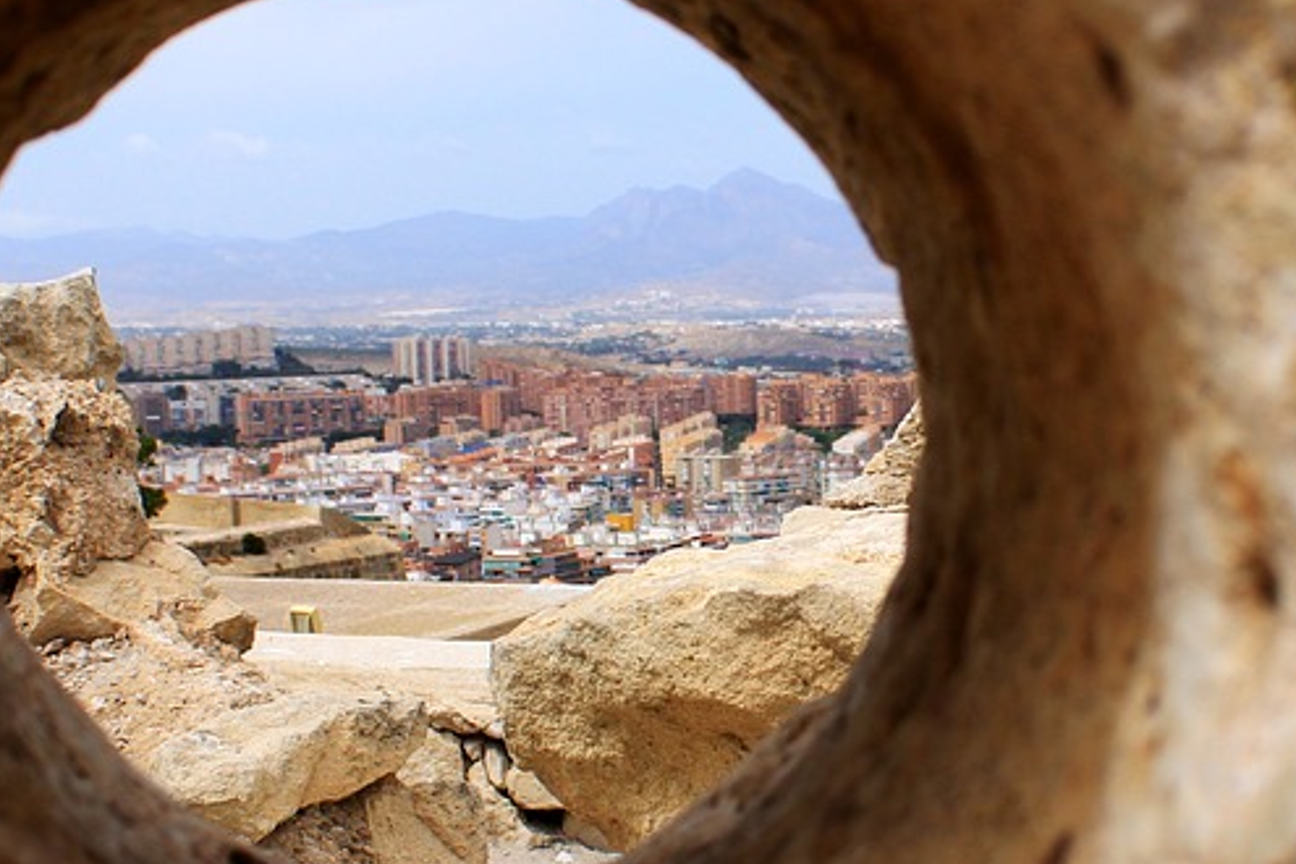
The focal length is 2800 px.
What's the as-the-crow-flies distance from the pale rock at (687, 666) to the surface at (676, 723)? Reply in plain English.
Answer: Just about 0.12 meters.
Along the viewing direction, how far away is the pale rock at (687, 666)? Reply in plain English.
Answer: It's roughly 4.61 meters from the lens.
Find out if the surface at (676, 723) is farther than 8 meters from the camera
Answer: no
